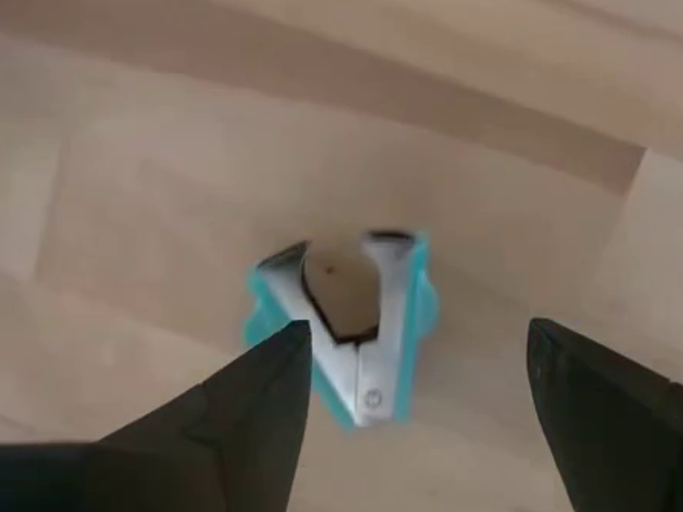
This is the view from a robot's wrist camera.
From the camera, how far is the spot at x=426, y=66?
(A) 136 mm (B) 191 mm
(A) 136 mm
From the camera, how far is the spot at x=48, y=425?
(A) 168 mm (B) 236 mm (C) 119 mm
(A) 168 mm
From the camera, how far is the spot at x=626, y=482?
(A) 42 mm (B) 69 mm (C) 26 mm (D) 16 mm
(B) 69 mm
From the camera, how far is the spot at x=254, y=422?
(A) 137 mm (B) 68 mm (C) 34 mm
(B) 68 mm
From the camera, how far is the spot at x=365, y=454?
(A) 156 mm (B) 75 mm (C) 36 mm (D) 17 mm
(A) 156 mm
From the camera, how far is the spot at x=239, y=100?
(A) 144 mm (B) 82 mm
(A) 144 mm
